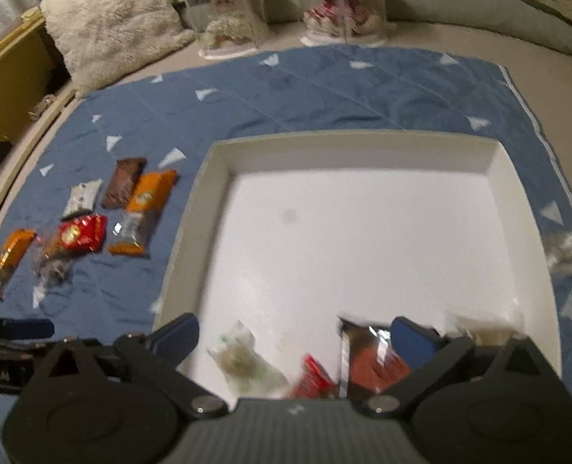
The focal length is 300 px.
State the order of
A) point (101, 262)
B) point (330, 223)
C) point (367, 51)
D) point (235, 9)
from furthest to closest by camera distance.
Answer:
point (235, 9) → point (367, 51) → point (101, 262) → point (330, 223)

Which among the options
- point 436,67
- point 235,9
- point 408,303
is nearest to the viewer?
point 408,303

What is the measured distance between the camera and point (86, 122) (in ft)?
1.698

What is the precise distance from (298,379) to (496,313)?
0.619 feet

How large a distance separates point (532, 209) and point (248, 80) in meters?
0.478

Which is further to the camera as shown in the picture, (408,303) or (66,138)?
(66,138)

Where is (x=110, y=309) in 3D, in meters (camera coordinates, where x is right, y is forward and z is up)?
(-0.201, 0.289, -0.085)

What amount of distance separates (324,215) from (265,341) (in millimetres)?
137

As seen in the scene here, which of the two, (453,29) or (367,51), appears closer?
(367,51)

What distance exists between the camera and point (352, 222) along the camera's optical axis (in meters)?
0.291

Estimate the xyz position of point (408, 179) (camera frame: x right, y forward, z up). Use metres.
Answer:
(0.135, 0.306, 0.060)

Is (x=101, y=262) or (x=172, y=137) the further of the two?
(x=172, y=137)

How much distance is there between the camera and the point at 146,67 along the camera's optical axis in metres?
0.657

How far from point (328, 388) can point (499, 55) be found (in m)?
0.778

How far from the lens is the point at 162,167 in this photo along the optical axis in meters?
0.403

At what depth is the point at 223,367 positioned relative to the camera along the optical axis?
227 mm

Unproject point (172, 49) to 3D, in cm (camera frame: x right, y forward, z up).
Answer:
(-31.6, 66.4, 50.9)

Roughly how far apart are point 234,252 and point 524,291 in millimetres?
289

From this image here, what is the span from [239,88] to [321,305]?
0.392 m

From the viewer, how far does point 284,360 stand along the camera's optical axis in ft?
0.766

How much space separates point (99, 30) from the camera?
0.512m

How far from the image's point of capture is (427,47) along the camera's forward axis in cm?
51.5

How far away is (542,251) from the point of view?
0.597 ft
